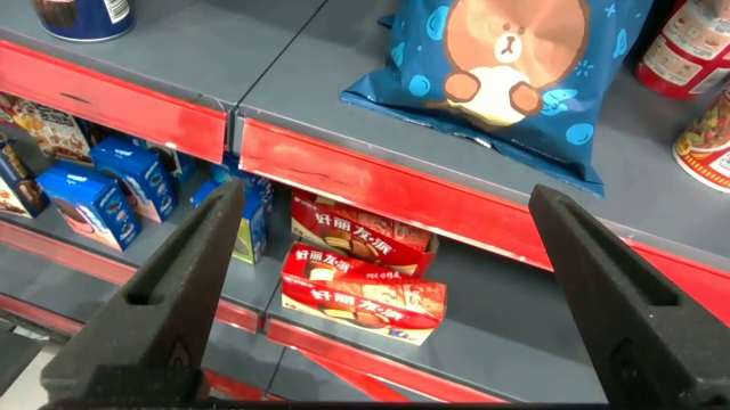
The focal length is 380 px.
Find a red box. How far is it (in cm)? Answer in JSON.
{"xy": [363, 235], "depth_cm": 60.2}
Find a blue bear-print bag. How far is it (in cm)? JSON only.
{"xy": [497, 73], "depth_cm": 24.6}
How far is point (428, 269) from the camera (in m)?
0.691
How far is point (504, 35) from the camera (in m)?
0.238
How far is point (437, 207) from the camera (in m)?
0.275
